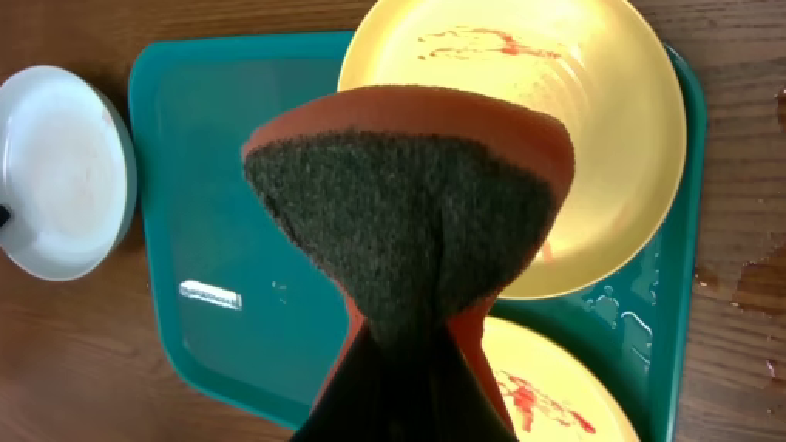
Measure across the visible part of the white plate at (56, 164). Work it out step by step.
Actual span: about 18.9 cm
Edge pixels: (17, 74), (94, 266)
Span in the image = sqrt((94 - 17)^2 + (266 - 74)^2) = 207 px
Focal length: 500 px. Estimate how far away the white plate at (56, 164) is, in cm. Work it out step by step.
Depth = focal length * actual span / span in the image = 500 * 18.9 / 207 = 45.7 cm
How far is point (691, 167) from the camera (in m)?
0.23
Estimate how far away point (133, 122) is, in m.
0.41
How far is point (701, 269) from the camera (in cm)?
25.5
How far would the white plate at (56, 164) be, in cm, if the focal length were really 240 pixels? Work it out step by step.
Depth = focal length * actual span / span in the image = 240 * 18.9 / 207 = 21.9 cm
